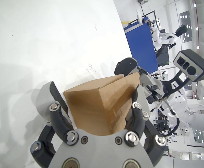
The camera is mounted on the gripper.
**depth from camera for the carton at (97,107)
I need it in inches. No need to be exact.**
Looks like 4 inches.

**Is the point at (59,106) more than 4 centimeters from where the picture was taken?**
Yes

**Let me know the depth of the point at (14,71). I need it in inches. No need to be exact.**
The point at (14,71) sits about 4 inches away.

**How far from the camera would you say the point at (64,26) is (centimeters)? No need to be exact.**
About 15 centimeters.

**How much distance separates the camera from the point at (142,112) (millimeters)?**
Roughly 83 millimeters from the viewpoint.

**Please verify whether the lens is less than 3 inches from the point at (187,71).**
No

